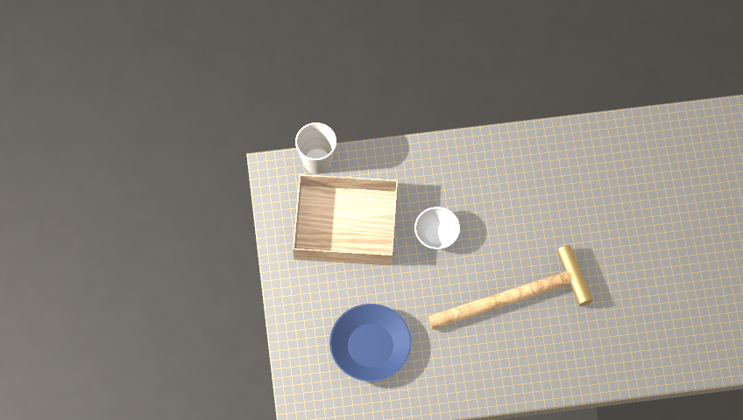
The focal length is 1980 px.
How far off is the bowl at x=436, y=227 from whoever took this picture?
Answer:
3.59 m
how far between the bowl at x=436, y=227 and the bin at x=345, y=220
Answer:
0.17 m
Is the hammer at x=522, y=292 less than 2 m out from the lens?
Answer:
no
